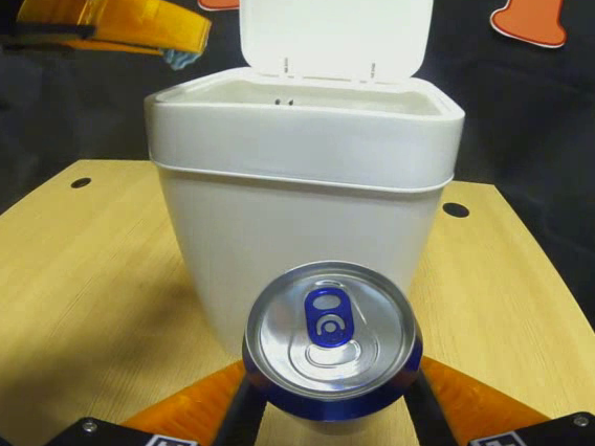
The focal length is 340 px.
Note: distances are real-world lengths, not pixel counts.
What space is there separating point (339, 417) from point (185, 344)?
0.965 ft

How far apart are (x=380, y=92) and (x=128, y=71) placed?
55.6cm

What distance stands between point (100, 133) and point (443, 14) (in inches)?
31.12

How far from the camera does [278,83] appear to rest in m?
0.32

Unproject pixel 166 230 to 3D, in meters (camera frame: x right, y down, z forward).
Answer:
(-0.217, 0.015, 0.522)

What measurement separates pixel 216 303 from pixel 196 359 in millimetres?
102

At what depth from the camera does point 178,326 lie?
14.29 inches

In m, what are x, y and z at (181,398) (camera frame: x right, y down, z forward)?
(-0.046, 0.075, 0.106)

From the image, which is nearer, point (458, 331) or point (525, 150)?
point (458, 331)

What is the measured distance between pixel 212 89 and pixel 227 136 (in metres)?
0.11

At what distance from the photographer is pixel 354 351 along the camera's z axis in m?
0.10

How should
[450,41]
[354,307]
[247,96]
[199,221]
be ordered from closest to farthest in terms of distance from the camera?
[354,307], [199,221], [247,96], [450,41]

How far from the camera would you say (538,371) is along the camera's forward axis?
0.914 feet

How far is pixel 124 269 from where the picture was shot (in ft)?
1.45

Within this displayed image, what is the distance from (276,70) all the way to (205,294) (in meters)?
0.28

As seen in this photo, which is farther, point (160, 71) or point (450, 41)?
point (160, 71)

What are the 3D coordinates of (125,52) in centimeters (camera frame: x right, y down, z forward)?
(-36.5, -39.0, 53.7)

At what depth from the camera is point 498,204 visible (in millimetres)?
598

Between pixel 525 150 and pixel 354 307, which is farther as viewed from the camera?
pixel 525 150

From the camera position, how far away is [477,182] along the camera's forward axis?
667 millimetres

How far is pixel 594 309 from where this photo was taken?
553 millimetres

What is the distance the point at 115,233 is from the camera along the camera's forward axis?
510 mm

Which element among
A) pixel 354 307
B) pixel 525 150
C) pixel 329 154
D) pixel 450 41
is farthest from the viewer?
pixel 525 150
